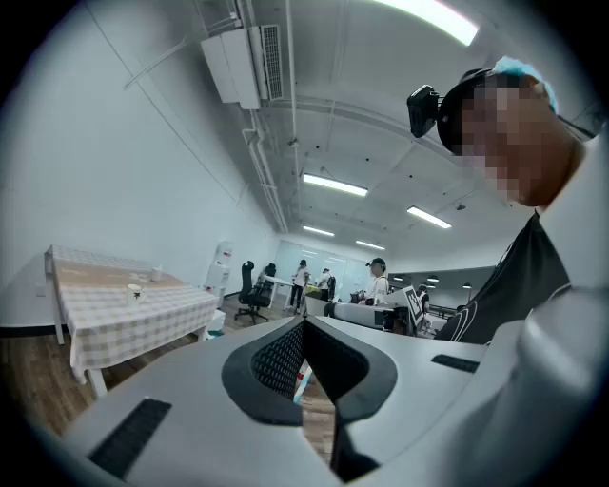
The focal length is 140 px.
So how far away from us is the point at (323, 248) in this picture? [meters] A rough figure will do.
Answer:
Around 5.55 m.
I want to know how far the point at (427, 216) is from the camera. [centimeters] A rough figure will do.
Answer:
Around 232 cm.
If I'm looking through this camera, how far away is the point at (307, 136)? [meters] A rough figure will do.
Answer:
Around 2.41 m.
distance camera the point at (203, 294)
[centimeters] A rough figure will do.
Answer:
Around 97 cm.
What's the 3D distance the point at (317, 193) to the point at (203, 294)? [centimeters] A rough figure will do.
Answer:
Around 407 cm.
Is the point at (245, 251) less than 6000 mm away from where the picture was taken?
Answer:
Yep.
